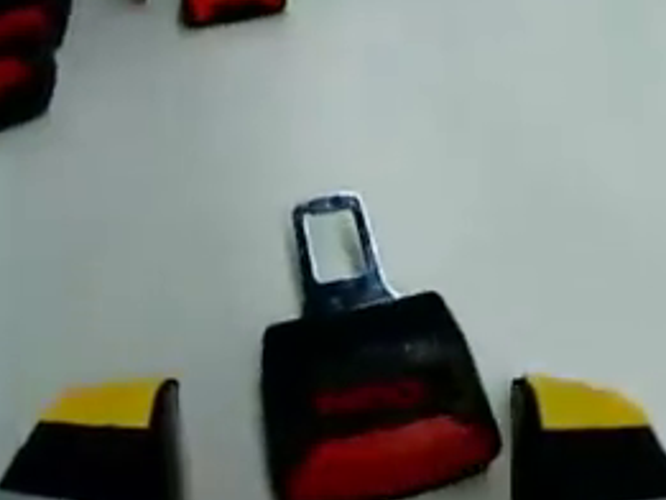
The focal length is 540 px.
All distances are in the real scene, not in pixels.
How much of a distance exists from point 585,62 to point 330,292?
0.510 ft

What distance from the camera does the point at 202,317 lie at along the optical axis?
0.510ft

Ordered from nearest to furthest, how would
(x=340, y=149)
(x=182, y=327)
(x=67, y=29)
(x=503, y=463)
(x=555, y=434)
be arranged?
(x=555, y=434) < (x=503, y=463) < (x=182, y=327) < (x=340, y=149) < (x=67, y=29)

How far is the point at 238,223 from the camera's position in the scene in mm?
173

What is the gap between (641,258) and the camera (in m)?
0.152

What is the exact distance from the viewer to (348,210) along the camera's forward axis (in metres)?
0.165

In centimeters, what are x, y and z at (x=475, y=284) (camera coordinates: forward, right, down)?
(15.4, 4.1, 1.1)

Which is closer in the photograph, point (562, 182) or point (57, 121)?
point (562, 182)

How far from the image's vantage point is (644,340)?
0.137m

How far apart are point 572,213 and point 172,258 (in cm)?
13.0

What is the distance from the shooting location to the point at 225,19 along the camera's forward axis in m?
0.235

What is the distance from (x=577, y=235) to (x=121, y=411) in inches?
5.43

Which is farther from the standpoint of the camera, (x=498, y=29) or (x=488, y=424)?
(x=498, y=29)

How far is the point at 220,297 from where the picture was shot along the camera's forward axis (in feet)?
0.521

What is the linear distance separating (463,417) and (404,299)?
32 millimetres

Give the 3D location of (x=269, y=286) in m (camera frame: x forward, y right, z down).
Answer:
(0.159, -0.019, 0.011)

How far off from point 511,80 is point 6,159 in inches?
8.50

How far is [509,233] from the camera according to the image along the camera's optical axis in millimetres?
162

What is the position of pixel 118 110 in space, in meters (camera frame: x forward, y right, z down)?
(0.210, -0.091, -0.056)

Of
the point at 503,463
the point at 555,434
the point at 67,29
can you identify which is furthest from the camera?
the point at 67,29

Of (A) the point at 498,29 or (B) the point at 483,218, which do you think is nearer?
(B) the point at 483,218

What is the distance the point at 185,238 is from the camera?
0.171m

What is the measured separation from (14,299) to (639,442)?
181 mm
